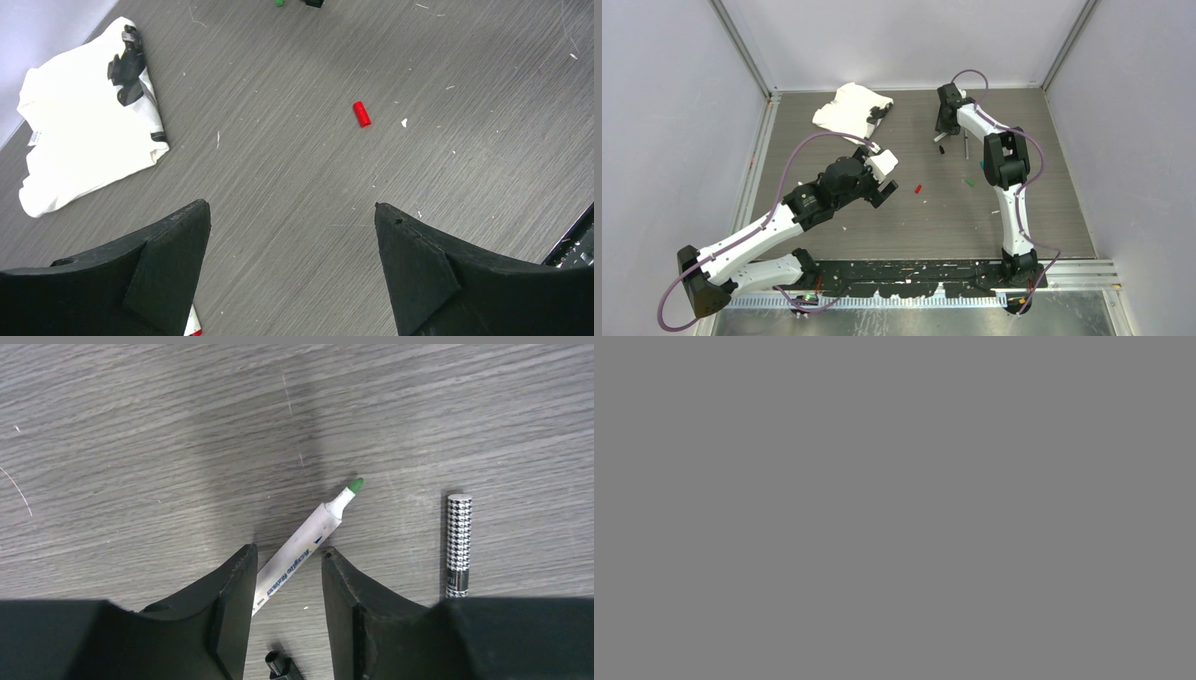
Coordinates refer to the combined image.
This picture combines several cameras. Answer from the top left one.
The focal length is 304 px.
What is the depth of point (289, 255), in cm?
35.9
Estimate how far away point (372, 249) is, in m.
0.336
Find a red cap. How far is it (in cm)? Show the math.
Position in the image: (361, 114)
Edges: (356, 101), (367, 127)
Apparent size = √((367 − 356)² + (127 − 101)²) = 28 px
True size ≈ 3.4 cm
Depth = focal length × true size ÷ apparent size = 304 × 3.4 ÷ 28 = 36.9 cm
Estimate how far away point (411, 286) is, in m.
0.101
